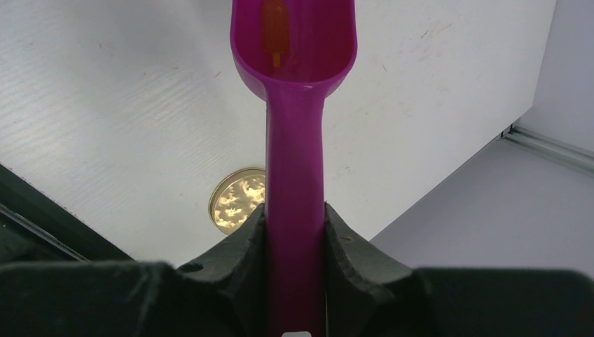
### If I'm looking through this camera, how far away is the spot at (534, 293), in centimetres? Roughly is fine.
3

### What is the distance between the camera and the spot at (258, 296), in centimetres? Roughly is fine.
9

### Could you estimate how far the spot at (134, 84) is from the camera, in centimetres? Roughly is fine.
24

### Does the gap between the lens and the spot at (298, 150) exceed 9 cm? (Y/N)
Y

